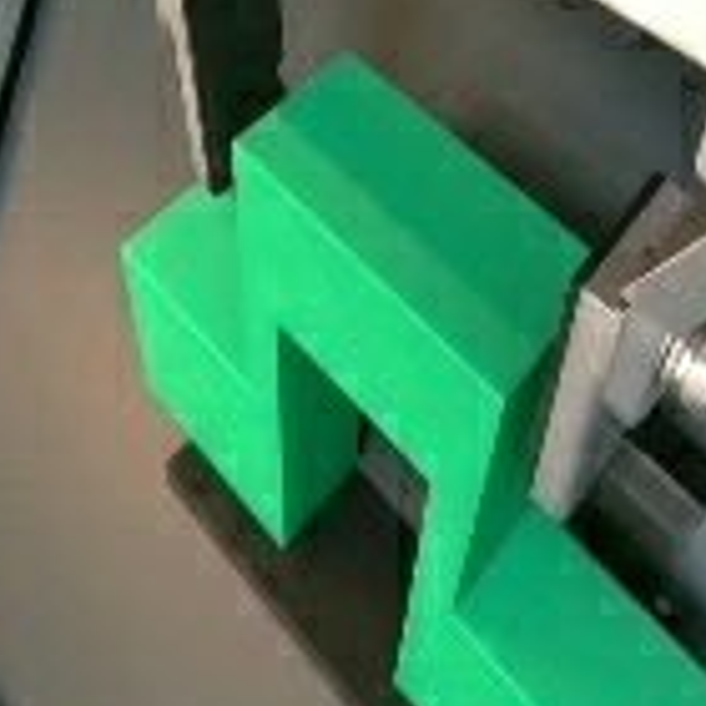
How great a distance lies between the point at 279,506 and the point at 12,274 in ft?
0.56

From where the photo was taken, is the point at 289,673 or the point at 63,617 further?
the point at 63,617

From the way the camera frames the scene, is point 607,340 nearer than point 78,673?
Yes

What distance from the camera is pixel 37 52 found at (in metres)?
0.31

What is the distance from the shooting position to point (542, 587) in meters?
0.16

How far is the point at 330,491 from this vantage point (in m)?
0.22

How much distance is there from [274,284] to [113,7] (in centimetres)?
17.0

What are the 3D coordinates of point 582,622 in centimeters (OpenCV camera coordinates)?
(4.8, 4.2, 16.0)

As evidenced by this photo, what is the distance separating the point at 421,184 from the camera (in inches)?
5.50

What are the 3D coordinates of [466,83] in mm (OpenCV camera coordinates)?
(31, -55, 221)

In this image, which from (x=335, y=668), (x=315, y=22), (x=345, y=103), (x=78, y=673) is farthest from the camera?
(x=78, y=673)

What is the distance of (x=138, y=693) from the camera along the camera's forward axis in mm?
285

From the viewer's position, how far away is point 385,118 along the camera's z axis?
5.80 inches

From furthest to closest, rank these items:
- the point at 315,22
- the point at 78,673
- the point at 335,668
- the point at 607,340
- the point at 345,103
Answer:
the point at 78,673 → the point at 315,22 → the point at 335,668 → the point at 345,103 → the point at 607,340

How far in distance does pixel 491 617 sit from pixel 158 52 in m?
0.19

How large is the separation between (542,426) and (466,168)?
39mm

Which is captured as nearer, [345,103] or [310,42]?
[345,103]

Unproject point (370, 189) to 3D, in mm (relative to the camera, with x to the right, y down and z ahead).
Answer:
(3, -21, 138)

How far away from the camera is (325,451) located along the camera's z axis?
20.8 centimetres

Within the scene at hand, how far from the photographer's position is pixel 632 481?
5.97 inches

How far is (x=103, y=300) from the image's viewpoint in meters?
0.29

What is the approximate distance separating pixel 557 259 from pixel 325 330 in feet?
0.14

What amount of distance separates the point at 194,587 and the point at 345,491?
77 mm
